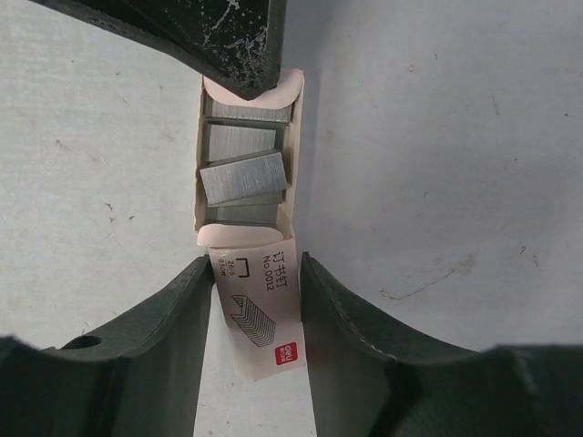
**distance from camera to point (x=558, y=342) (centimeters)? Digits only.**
19.1

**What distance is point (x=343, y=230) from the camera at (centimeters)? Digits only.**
15.2

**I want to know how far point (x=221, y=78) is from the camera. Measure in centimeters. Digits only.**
10.0

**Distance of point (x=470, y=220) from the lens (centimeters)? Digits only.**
15.8

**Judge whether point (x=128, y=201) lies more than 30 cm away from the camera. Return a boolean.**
false

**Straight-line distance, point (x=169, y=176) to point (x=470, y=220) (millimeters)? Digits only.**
115

